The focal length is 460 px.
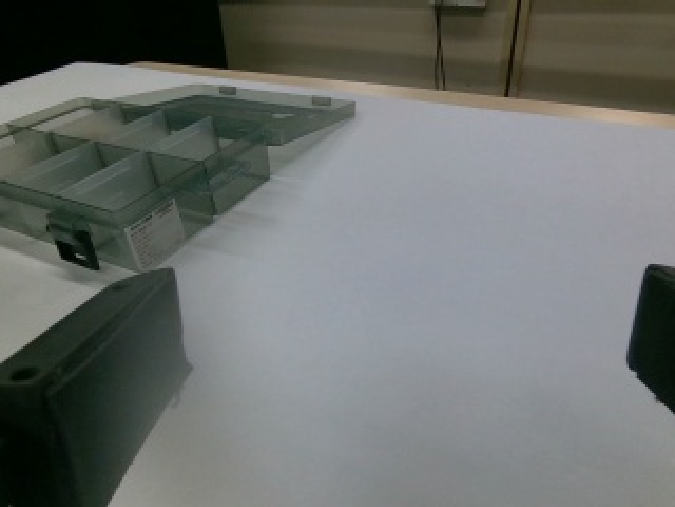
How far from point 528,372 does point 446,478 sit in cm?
5.9

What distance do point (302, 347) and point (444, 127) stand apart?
0.866ft

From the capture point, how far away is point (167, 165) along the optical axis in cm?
28.9

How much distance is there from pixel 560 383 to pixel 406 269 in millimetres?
95

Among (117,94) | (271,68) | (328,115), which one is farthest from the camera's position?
(271,68)

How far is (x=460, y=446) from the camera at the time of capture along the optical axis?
0.533 ft

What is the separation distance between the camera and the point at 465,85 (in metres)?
1.524

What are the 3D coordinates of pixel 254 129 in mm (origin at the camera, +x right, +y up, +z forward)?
(-55, 83, 309)

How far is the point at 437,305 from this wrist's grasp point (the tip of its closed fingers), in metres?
0.116

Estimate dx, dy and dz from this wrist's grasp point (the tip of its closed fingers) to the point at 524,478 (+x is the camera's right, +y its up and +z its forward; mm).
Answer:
(48, -70, 39)

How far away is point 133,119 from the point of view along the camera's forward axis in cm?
37.6

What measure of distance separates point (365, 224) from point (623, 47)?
1.432 meters

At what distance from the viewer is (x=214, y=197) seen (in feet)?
0.951

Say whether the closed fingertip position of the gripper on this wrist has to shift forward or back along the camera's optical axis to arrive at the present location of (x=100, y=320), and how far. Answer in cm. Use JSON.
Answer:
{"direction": "back", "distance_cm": 4.2}

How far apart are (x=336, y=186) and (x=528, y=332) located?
0.170 metres

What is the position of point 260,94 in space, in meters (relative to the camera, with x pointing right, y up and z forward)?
(-0.083, 0.173, 0.502)

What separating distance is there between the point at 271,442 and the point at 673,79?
1.616 m

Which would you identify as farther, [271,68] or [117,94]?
[271,68]

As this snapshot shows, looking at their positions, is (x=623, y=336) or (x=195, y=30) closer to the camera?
(x=623, y=336)

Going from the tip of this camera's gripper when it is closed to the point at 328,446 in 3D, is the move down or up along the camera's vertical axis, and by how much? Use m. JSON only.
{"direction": "down", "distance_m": 0.064}

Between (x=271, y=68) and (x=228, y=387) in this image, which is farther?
(x=271, y=68)

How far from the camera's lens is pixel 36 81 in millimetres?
607

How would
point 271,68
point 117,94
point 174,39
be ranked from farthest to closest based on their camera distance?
point 271,68 → point 174,39 → point 117,94

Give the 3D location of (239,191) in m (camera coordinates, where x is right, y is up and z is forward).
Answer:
(-0.065, 0.042, 0.311)

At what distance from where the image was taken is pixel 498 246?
25.5cm

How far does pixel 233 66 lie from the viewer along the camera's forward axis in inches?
71.59

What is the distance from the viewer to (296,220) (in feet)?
0.957
